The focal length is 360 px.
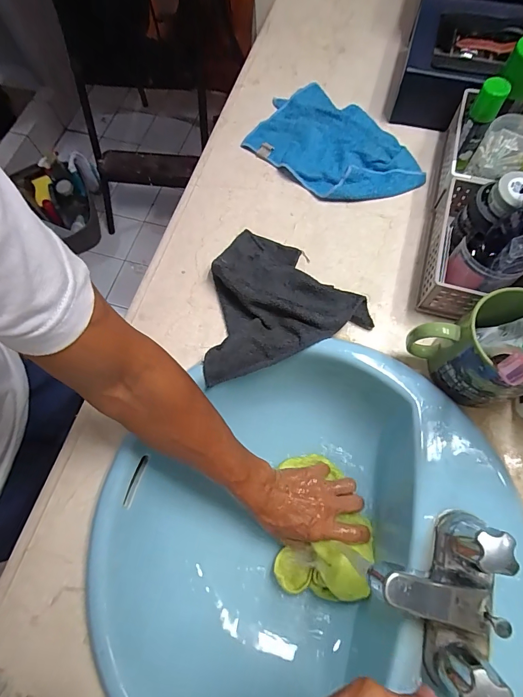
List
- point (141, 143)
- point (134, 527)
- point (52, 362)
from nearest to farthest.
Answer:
point (52, 362)
point (134, 527)
point (141, 143)

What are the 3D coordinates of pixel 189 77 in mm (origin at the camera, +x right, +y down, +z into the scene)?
(-211, -798, 1067)

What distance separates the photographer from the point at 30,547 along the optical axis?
1.321 ft

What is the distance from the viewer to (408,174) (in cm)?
54.9

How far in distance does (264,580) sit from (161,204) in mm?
1492

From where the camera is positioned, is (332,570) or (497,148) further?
(497,148)

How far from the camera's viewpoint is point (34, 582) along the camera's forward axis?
392mm

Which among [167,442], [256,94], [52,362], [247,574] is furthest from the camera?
[256,94]

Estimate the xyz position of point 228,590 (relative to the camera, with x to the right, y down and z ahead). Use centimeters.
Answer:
(-4.2, 30.4, 45.7)

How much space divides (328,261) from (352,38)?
1.594ft

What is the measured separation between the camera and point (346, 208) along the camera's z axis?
0.550m

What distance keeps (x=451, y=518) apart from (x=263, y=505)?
0.660 ft

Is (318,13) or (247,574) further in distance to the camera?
(318,13)

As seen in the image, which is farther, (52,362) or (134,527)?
(134,527)

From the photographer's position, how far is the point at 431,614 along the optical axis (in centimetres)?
29.5

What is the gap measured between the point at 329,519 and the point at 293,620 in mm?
143

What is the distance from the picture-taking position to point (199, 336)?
0.486 metres

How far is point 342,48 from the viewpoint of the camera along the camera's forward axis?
2.182 ft

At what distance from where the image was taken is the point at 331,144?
0.580m

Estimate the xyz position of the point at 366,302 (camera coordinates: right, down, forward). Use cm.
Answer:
(13.9, -6.1, 47.8)

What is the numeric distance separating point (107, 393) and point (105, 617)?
249 mm

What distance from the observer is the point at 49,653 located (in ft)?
1.210

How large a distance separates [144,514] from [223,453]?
0.139 m
